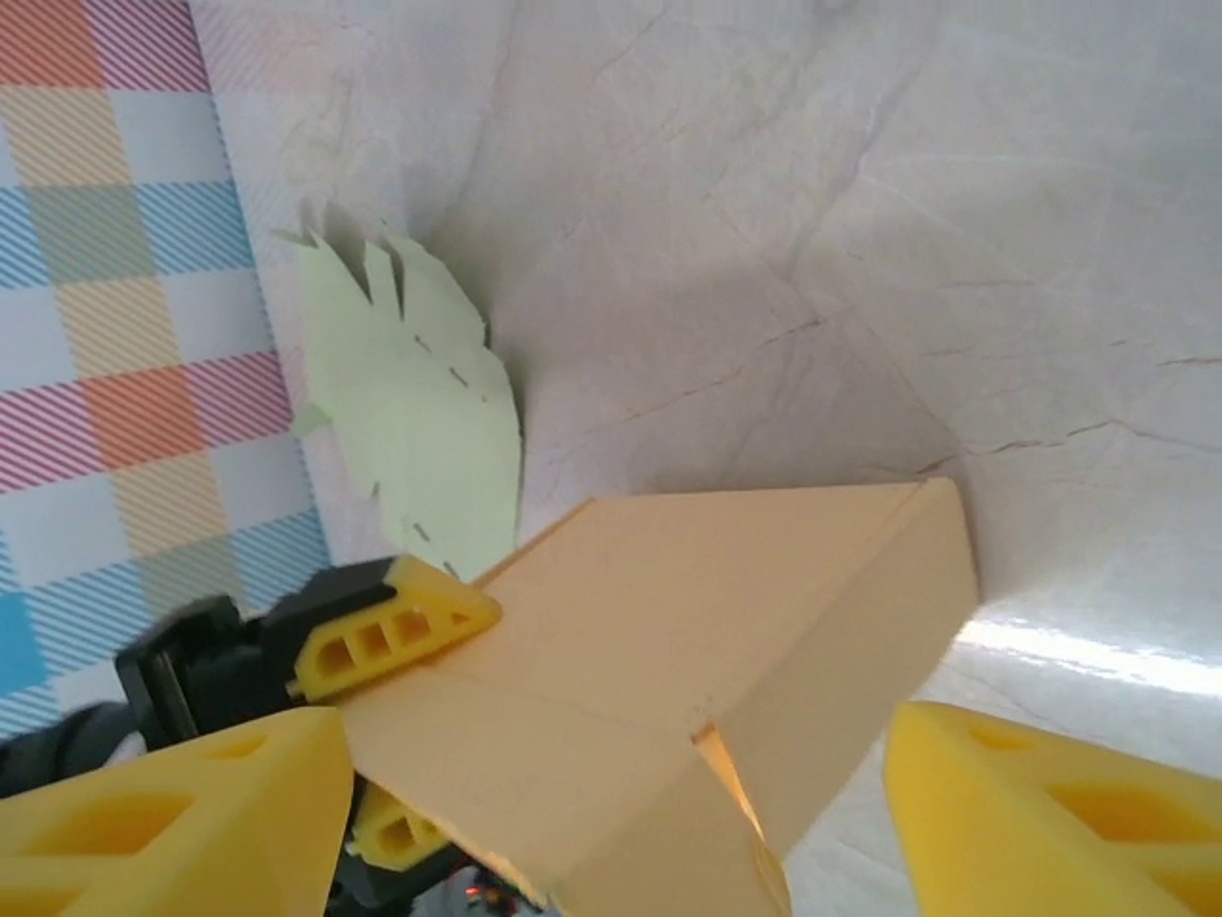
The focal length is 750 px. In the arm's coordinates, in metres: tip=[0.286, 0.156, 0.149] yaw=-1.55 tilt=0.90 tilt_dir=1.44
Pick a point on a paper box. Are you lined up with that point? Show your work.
Paper box: pixel (697, 660)
Where the gripper would land, going straight down: (1081, 478)
Error right in the image ≈ -0.038 m
Error up in the image ≈ -0.030 m
Image right, in the arm's axes = (cos(yaw), sin(yaw)) = (cos(-1.55), sin(-1.55)) = (0.021, -1.000)
Image up, in the arm's axes = (-sin(yaw), cos(yaw)) = (1.000, 0.021)
Move = error right × image right + error up × image up = -0.038 × (0.021, -1.000) + (-0.030) × (1.000, 0.021) = (-0.031, 0.037) m
New position = tip + move = (0.286, 0.156) + (-0.031, 0.037) = (0.255, 0.193) m
Distance to move = √((-0.031)² + 0.037²) = 0.048 m
Lined up (within 0.02 m)? 0.048 ≥ 0.02, so no
